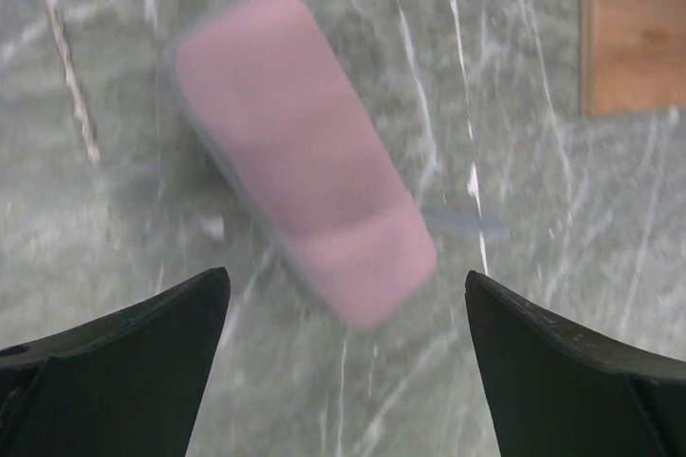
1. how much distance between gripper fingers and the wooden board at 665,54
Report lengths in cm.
About 36.0 centimetres
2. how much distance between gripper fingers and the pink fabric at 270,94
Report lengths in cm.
About 9.4 centimetres
